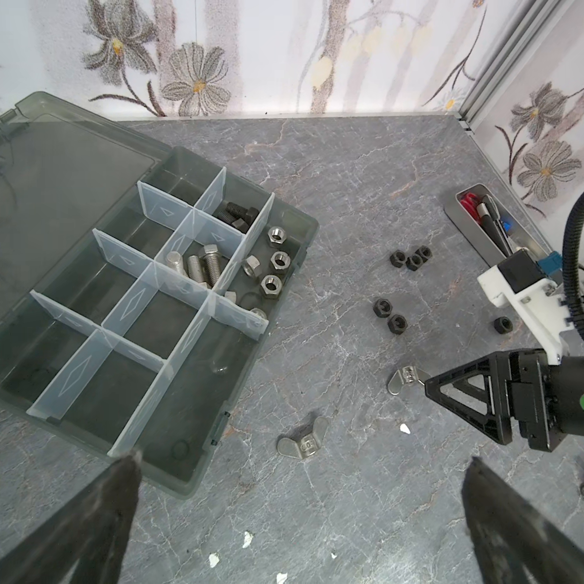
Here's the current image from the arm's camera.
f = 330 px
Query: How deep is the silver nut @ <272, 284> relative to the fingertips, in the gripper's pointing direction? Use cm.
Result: About 29.5 centimeters, forward only.
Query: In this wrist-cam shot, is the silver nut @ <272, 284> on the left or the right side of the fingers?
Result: Looks like left.
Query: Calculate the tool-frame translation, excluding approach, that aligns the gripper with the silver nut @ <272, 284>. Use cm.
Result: Shift 3.0 centimeters left and 8.7 centimeters down.
